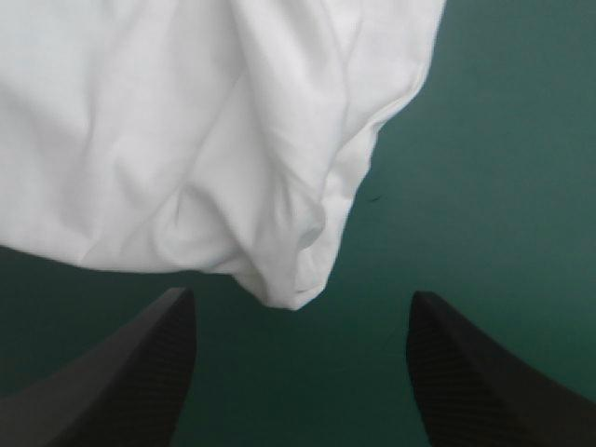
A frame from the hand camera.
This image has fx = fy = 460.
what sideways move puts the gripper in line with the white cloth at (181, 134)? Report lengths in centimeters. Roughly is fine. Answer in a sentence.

Taken left-right from the claw, the white cloth at (181, 134) is located 6 centimeters left.

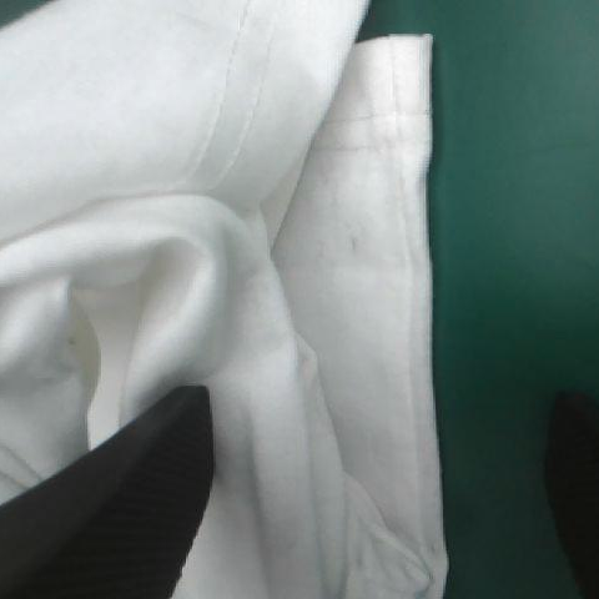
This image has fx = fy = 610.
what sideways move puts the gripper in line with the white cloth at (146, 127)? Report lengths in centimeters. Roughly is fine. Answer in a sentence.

Taken left-right from the claw, the white cloth at (146, 127) is located 4 centimeters left.

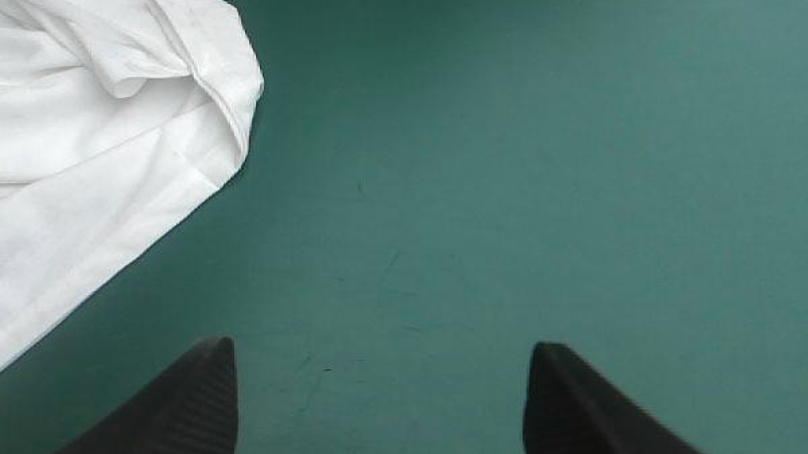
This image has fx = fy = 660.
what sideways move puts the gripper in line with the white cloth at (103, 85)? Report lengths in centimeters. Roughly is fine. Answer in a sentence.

Taken left-right from the claw, the white cloth at (103, 85) is located 18 centimeters left.

